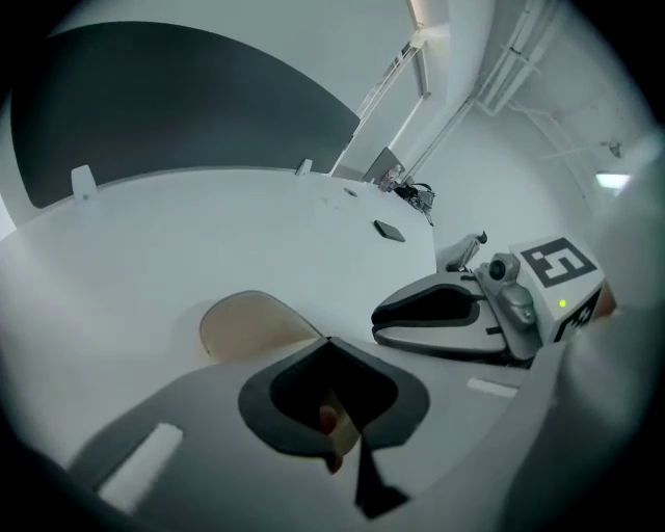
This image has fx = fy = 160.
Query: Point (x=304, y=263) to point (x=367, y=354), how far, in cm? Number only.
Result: 17.5
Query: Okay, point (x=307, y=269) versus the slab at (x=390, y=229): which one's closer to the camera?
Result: point (x=307, y=269)
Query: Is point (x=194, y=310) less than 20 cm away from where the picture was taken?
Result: Yes.
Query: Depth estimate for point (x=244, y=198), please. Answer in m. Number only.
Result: 0.242
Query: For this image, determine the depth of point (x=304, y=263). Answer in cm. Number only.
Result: 23.5
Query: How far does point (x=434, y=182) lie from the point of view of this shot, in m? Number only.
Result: 1.970
